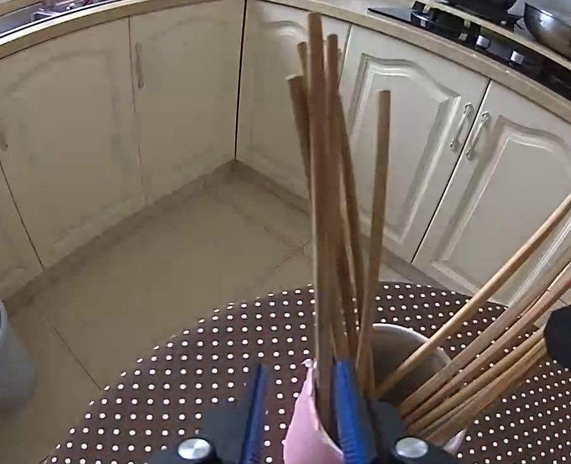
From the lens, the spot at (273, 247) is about 136.8 cm away.
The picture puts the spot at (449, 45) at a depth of 83.7 cm.
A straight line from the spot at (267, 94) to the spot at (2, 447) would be 137.8 cm long.
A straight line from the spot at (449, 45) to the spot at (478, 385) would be 92.6 cm long.
